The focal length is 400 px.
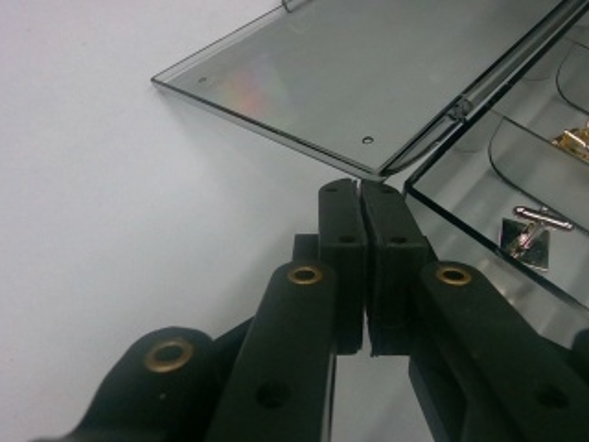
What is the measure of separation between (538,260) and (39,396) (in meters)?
0.154

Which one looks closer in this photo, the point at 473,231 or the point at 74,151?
the point at 473,231

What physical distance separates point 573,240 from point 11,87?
23.3cm

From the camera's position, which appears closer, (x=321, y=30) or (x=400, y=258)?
(x=400, y=258)

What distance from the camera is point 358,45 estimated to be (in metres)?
0.193

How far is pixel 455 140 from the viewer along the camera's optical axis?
99 millimetres

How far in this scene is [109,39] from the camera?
0.199 meters

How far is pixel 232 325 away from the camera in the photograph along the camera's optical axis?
0.123 m

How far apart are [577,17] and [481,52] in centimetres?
6.3

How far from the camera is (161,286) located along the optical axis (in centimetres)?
13.1

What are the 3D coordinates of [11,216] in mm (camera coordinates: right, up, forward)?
(-98, 2, 147)

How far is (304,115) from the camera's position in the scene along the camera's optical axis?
0.168 m

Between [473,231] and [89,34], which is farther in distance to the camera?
[89,34]

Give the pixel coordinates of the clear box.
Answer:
[584, 229]

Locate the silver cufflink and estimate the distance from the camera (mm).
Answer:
[529, 236], 127 mm

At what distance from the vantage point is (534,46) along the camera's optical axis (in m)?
0.117

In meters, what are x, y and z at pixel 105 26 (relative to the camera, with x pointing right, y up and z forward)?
(-0.092, 0.096, 0.205)

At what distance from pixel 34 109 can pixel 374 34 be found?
157mm

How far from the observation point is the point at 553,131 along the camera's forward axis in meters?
0.157
